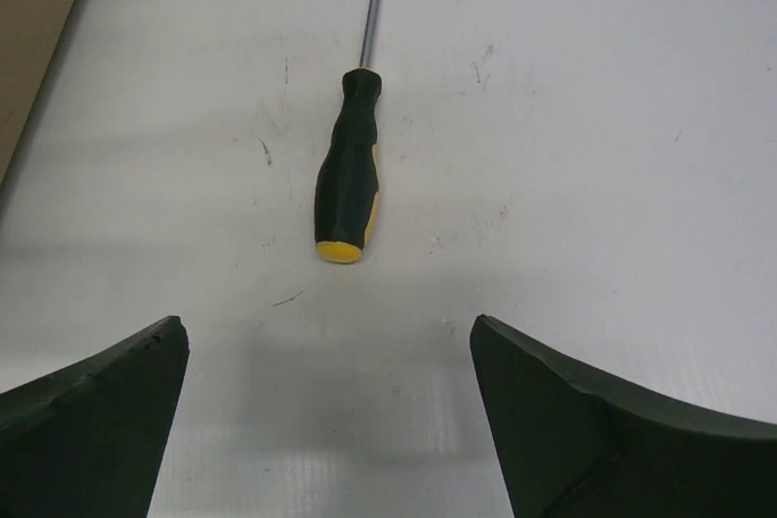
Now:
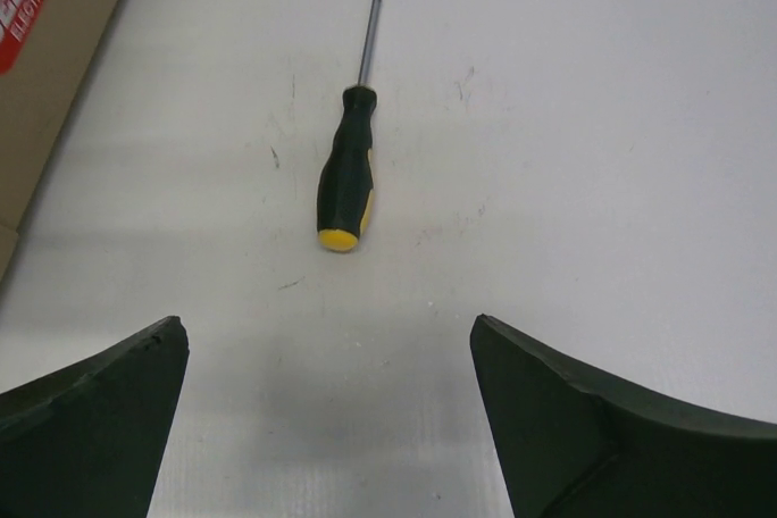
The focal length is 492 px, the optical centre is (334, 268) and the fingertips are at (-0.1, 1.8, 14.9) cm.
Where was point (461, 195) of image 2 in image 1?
[479, 195]
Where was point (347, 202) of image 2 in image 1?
[349, 209]
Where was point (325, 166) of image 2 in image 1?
[323, 164]
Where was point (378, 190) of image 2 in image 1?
[384, 191]
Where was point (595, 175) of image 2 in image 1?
[633, 168]
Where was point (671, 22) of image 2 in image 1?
out of view
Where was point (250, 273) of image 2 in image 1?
[241, 286]
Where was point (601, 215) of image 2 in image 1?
[639, 215]
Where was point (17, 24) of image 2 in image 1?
out of view
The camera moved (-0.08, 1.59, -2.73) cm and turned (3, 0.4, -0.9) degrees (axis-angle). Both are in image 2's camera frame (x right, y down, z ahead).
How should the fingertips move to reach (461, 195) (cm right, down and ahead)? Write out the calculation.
In image 1: (479, 195)
Lens distortion: small
Corrected for the turn = (479, 195) rotated by (-3, -0.4, 0.9) degrees = (475, 224)
Disparity in y = 224 − 195 = 29 px
Pixels from centre = 224 − 268 = -44 px
Depth = (focal length × move down − pixels from centre × move ahead) / disparity = (492 × 1.59 − (-44) × (-2.73)) / 29 = (782.28 − 120.12) / 29 = 662.16 / 29 = 22.8 cm
Right of the camera = (x − centre x) × depth / focal length = (461 − 334) × 22.8 / 492 = 5.9 cm
Down from the camera = (y − centre y) × depth / focal length = (195 − 268) × 22.8 / 492 = -3.4 cm
From the fingertips = (right, down, depth) − fingertips = (5.9, -3.4, 22.8) − (-0.1, 1.8, 14.9) = (6.0, -5.2, 7.9) cm
Would closing now pinch that exact spot? no
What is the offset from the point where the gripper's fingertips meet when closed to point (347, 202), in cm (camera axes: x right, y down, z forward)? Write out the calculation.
In image 1: (349, 209)
Lens distortion: small
Corrected for the turn = (349, 209) rotated by (-3, -0.4, 0.9) degrees = (346, 235)
Disparity in y = 235 − 202 = 33 px
Pixels from centre = 235 − 268 = -33 px
Depth = (focal length × move down − pixels from centre × move ahead) / disparity = (492 × 1.59 − (-33) × (-2.73)) / 33 = (782.28 − 90.09) / 33 = 692.19 / 33 = 21.0 cm
Right of the camera = (x − centre x) × depth / focal length = (347 − 334) × 21.0 / 492 = 0.6 cm
Down from the camera = (y − centre y) × depth / focal length = (202 − 268) × 21.0 / 492 = -2.8 cm
From the fingertips = (right, down, depth) − fingertips = (0.6, -2.8, 21.0) − (-0.1, 1.8, 14.9) = (0.7, -4.6, 6.1) cm
Would closing now pinch that exact spot? no
